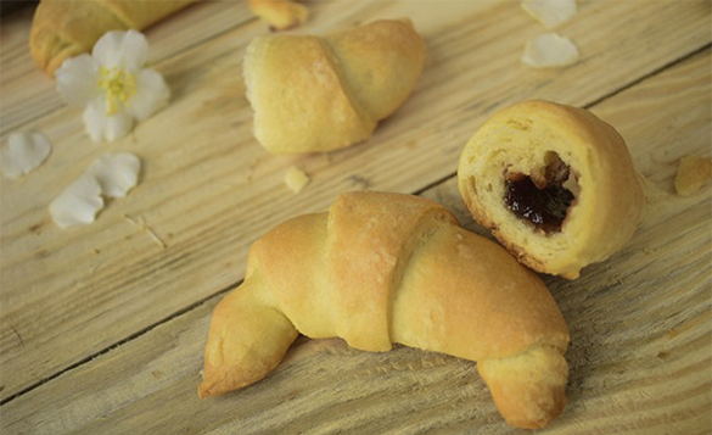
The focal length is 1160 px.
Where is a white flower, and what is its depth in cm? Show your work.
Position in the image: (112, 84)
Edge pixels: (91, 139), (136, 32)
Span in pixels = √((136 − 91)² + (139 − 32)²) = 116 px
Real span ≈ 4.2 cm
Depth = focal length × real span ÷ span in pixels = 1160 × 4.2 ÷ 116 = 42.0 cm
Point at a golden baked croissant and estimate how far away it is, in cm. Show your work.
Position in the image: (392, 302)
Edge pixels: (228, 295), (564, 324)
Span in pixels = √((564 − 228)² + (324 − 295)²) = 337 px
Real span ≈ 9.7 cm
Depth = focal length × real span ÷ span in pixels = 1160 × 9.7 ÷ 337 = 33.4 cm
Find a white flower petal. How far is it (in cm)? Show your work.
Position in the image: (549, 51)
Edge pixels: (522, 55), (577, 50)
Span in pixels = √((577 − 522)² + (55 − 50)²) = 55 px
Real span ≈ 1.9 cm
Depth = focal length × real span ÷ span in pixels = 1160 × 1.9 ÷ 55 = 40.1 cm
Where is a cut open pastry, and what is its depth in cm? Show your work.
Position in the image: (550, 187)
Edge pixels: (475, 133), (628, 238)
Span in pixels = √((628 − 475)² + (238 − 133)²) = 186 px
Real span ≈ 5.3 cm
Depth = focal length × real span ÷ span in pixels = 1160 × 5.3 ÷ 186 = 33.1 cm
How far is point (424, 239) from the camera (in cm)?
34.2
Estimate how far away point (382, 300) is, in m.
0.329
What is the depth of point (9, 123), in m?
0.428
